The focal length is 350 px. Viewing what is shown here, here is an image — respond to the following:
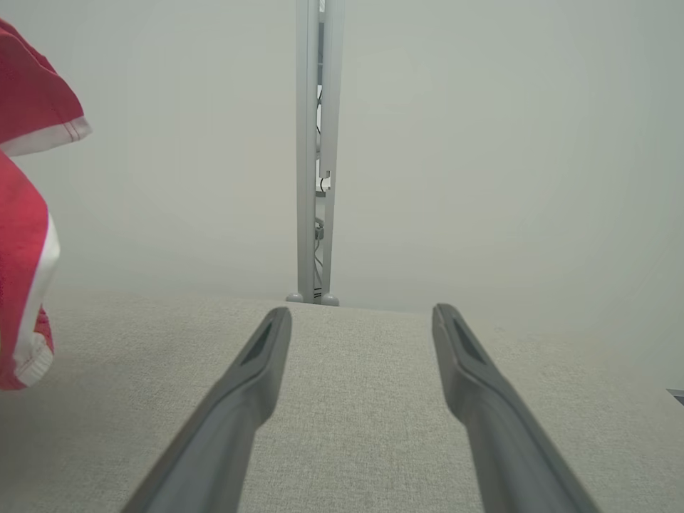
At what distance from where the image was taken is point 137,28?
61.3 cm

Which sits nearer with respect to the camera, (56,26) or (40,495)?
(40,495)

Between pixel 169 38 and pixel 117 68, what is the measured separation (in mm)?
108

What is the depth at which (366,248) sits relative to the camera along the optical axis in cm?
72.5

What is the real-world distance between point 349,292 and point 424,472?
1.786 ft

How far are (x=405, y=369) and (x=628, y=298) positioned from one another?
66.4cm

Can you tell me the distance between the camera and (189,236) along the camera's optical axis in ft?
2.409

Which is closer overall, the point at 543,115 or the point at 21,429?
the point at 21,429

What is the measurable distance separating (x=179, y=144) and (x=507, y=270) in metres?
0.682

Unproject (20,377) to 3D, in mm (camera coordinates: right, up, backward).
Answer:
(-158, -59, -169)

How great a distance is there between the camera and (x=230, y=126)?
65.8 cm

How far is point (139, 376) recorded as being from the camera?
0.294 metres

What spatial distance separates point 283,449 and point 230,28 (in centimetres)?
64.3

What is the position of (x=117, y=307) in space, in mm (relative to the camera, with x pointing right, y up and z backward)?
(-262, -60, -413)

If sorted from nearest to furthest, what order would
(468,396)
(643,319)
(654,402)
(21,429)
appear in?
(468,396) < (21,429) < (654,402) < (643,319)

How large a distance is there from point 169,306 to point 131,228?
0.397m

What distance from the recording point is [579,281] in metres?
0.703

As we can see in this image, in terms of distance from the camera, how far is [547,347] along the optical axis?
403 mm

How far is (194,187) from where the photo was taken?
0.699 metres

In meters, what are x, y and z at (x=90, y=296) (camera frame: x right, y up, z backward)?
(-0.314, -0.051, -0.443)

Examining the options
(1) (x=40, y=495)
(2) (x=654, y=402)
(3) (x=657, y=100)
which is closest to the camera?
(1) (x=40, y=495)

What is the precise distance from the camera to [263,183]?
688 mm

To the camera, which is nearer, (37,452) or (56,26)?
(37,452)
